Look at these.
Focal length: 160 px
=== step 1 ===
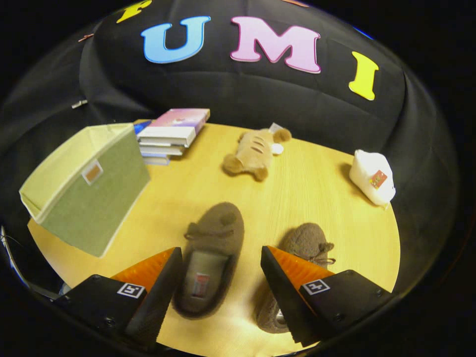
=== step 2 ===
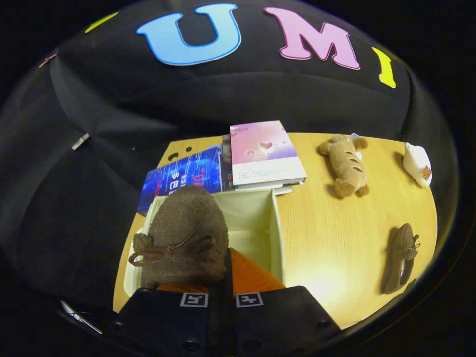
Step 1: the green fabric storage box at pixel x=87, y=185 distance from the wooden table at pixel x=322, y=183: 532mm
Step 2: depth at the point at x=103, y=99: 429mm
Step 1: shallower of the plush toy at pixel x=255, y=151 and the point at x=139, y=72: The plush toy at pixel x=255, y=151
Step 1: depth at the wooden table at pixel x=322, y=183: 417mm
